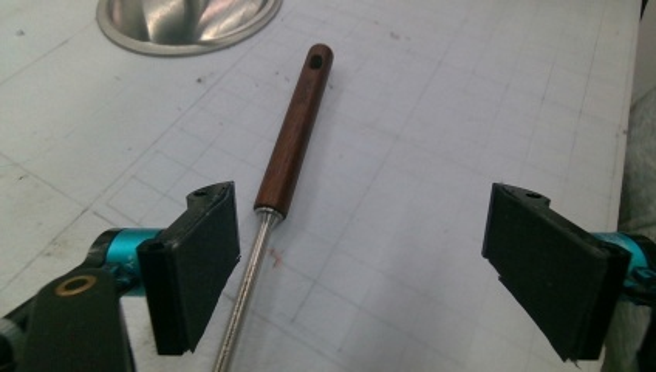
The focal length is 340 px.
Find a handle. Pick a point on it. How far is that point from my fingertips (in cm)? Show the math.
Where the fingertips would meet: at (356, 208), depth ≈ 11.4 cm
Handle: at (276, 188), depth ≈ 16.5 cm
Ahead = object depth - fingertip depth = 16.5 - 11.4 = 5.1 cm
Right of the fingertips ≈ -3.5 cm
Down from the fingertips ≈ -0.6 cm
Straight-line distance = √(ahead² + right² + down²) = √(5.1² + (-3.5)² + (-0.6)²) = 6.2 cm
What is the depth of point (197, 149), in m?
0.20
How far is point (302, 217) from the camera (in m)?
0.17
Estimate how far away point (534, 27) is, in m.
0.26
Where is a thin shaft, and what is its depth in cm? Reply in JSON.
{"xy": [269, 216], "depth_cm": 16.2}
